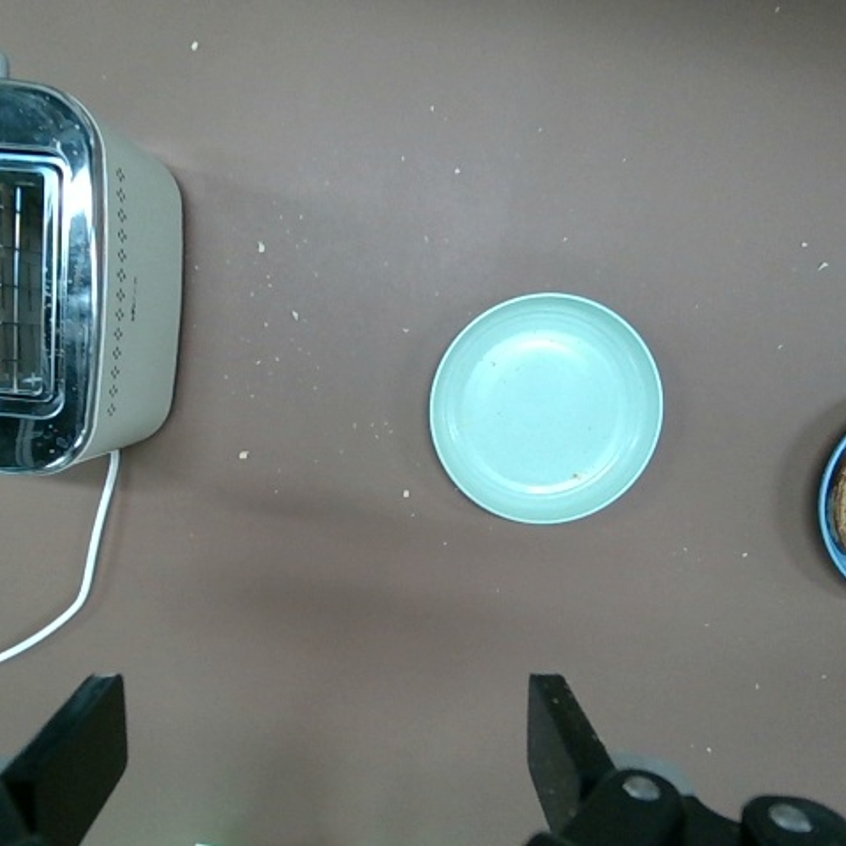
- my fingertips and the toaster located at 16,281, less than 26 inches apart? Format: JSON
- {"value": true}
